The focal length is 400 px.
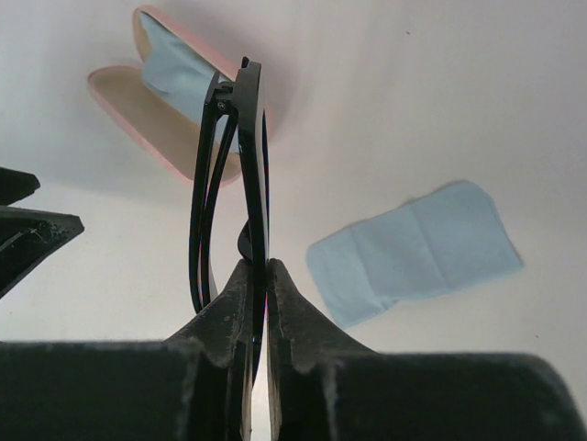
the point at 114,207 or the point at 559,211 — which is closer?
the point at 559,211

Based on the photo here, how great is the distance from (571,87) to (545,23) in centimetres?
4.9

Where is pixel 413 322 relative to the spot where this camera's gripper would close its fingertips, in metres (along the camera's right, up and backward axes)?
(0.097, -0.056, -0.138)

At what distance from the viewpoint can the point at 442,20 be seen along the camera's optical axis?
0.299 meters

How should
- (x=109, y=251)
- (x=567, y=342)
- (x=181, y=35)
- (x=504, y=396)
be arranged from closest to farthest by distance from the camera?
(x=504, y=396) < (x=567, y=342) < (x=181, y=35) < (x=109, y=251)

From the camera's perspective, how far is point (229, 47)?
0.340 metres

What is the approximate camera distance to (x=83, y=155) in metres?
0.370

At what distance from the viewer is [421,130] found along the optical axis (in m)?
0.297

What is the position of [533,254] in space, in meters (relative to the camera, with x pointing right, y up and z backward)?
(0.159, -0.022, -0.273)

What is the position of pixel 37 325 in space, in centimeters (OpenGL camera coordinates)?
(-25.3, -10.4, -36.9)

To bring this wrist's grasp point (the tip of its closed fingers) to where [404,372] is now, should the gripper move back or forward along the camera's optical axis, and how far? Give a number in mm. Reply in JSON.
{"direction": "back", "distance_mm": 116}

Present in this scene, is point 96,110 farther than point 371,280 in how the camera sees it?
Yes

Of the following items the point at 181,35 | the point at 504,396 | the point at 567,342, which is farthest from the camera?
the point at 181,35

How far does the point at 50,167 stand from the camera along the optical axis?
0.379 m

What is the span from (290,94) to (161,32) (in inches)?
4.54

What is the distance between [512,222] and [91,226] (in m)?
0.351

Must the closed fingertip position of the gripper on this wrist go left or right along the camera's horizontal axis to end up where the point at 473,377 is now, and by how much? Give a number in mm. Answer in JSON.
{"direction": "right", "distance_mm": 27}

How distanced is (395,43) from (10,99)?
39.2 cm

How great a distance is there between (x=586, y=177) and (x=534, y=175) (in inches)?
1.17

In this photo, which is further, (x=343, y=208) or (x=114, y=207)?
(x=114, y=207)

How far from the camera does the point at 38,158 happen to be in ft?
1.258

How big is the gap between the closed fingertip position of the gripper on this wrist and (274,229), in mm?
169

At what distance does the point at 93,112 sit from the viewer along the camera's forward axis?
0.371m

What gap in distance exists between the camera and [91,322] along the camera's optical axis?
35.4 centimetres

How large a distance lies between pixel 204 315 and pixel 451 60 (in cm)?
28.3

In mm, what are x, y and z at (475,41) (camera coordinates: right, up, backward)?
(131, 129, -293)

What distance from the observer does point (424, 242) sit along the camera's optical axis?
11.34 inches
